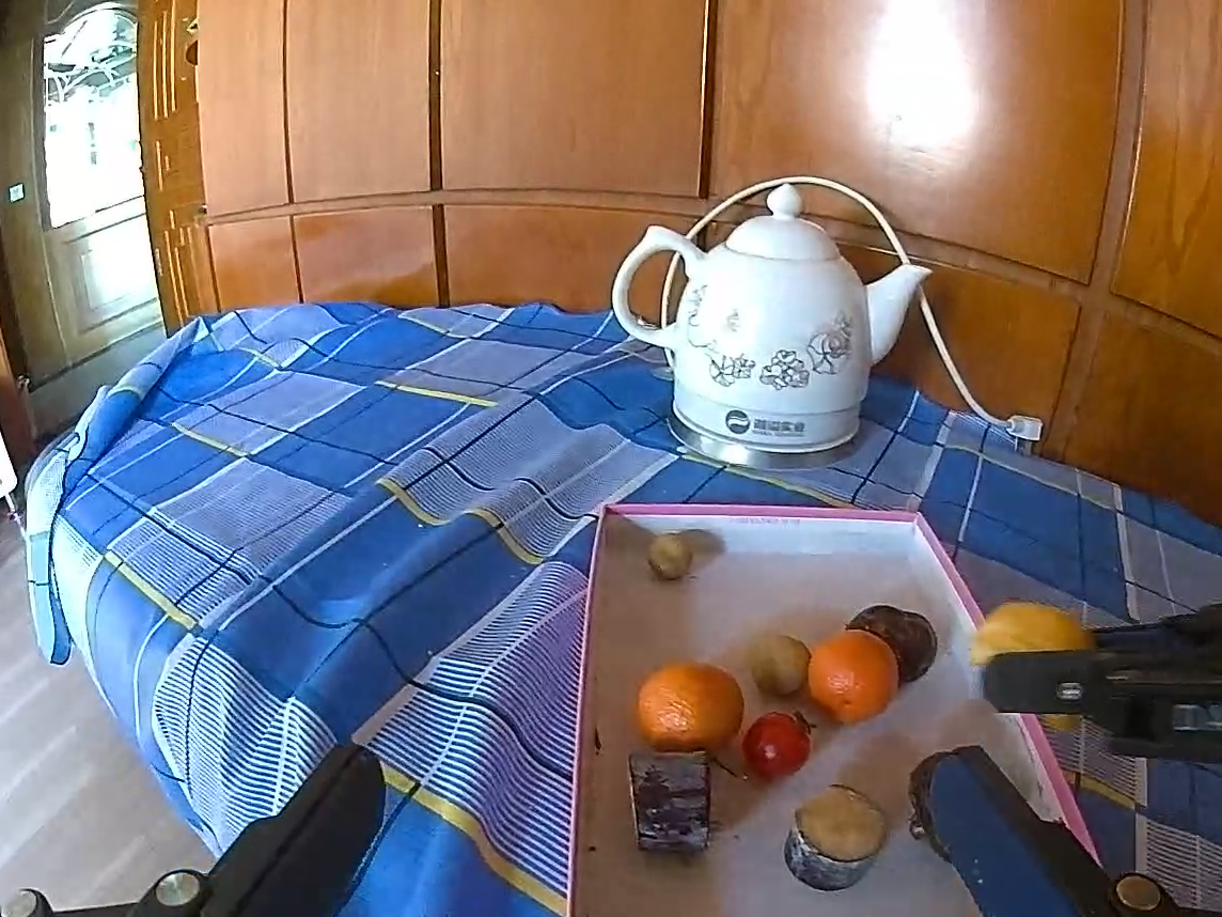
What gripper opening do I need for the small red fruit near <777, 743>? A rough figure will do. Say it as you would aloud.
Twenty-seven millimetres

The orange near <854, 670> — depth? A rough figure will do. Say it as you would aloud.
Two hundred fifty-eight millimetres

